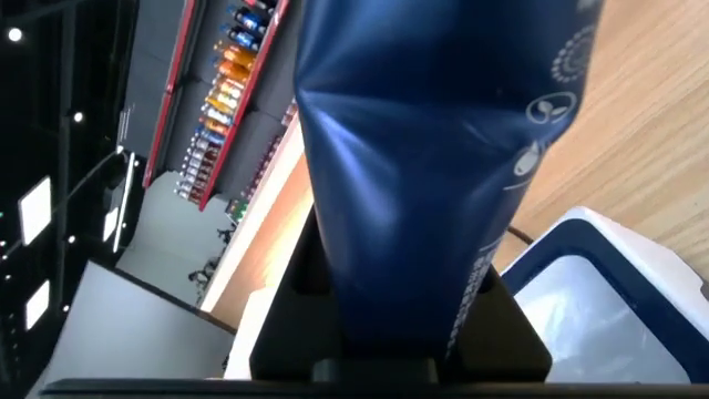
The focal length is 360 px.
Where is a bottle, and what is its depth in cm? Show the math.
Pixel: (245, 39)
Endpoints: (223, 25), (258, 48)
Size in the image = sqrt((258 - 223)^2 + (48 - 25)^2) = 42 px
Physical size ≈ 21.1 cm
Distance = focal length * physical size / size in the image = 360 * 21.1 / 42 = 180.9 cm
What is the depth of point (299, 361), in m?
0.07
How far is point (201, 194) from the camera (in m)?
2.21
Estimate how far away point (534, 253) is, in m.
0.18
